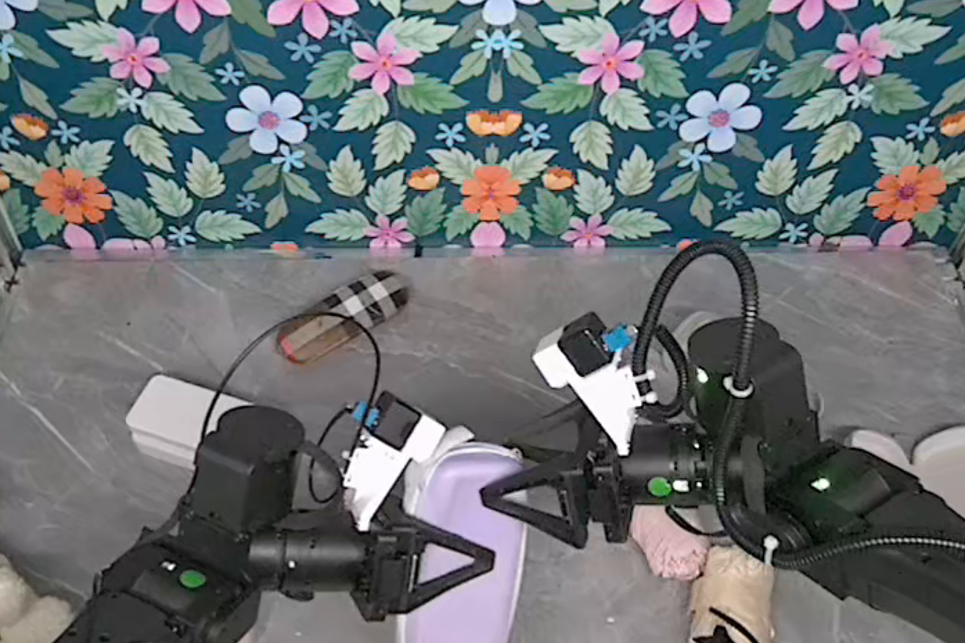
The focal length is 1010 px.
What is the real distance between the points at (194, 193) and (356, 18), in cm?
30.6
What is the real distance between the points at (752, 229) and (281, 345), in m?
0.591
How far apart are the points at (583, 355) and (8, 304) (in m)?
0.835
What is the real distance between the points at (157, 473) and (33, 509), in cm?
12.4
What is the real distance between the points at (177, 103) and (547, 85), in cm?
40.2
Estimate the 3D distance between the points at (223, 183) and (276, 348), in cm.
21.5
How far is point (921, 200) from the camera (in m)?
1.211
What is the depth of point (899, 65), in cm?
106.7
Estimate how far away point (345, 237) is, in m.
1.247
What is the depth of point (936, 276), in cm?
122.2
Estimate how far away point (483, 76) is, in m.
1.086
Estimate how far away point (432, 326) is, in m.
1.163
